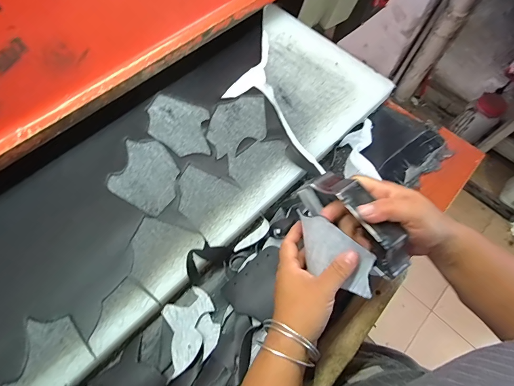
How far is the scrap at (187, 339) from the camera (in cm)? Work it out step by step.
Endpoints: (198, 287), (169, 380)
Real size ~ 13.1 cm
Size in the image = sqrt((198 - 169)**2 + (380 - 287)**2) = 97 px
Focal length ~ 320 px
Distance from the camera = focal length * real size / size in the image = 320 * 13.1 / 97 = 43.2 cm
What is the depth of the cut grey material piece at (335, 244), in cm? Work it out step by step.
Endpoints: (298, 211), (370, 298)
Real size ~ 12.8 cm
Size in the image = sqrt((370 - 298)**2 + (298 - 211)**2) = 113 px
Distance from the camera = focal length * real size / size in the image = 320 * 12.8 / 113 = 36.2 cm
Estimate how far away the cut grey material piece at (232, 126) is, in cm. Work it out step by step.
Endpoints: (235, 99), (235, 156)
Real size ~ 10.0 cm
Size in the image = 156 - 99 = 57 px
Distance from the camera = focal length * real size / size in the image = 320 * 10.0 / 57 = 56.1 cm
